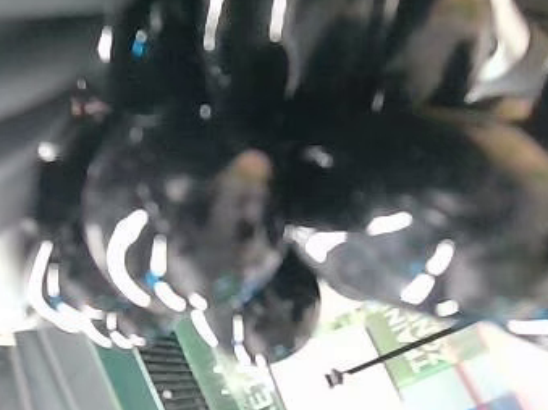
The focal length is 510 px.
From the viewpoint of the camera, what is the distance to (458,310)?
67 mm

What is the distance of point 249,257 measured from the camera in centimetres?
6.9

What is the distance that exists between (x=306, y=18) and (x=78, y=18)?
0.092 feet

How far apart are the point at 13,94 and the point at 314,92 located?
4.0cm

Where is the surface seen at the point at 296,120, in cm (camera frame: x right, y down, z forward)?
(0.3, -1.2, 7.6)

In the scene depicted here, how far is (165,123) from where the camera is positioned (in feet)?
0.238

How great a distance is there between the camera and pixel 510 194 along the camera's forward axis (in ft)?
0.205

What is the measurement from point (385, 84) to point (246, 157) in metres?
0.024

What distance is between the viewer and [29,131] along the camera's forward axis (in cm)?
6.8

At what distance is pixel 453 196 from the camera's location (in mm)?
64

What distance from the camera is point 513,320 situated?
0.223ft

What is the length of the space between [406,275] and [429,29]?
0.116ft

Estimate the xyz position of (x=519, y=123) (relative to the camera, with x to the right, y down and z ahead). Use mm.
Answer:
(37, -12, 84)

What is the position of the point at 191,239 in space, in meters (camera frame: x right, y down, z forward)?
(-0.011, 0.005, 0.066)

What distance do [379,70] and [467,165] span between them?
2.0cm

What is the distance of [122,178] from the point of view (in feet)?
0.235

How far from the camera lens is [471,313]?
67 millimetres
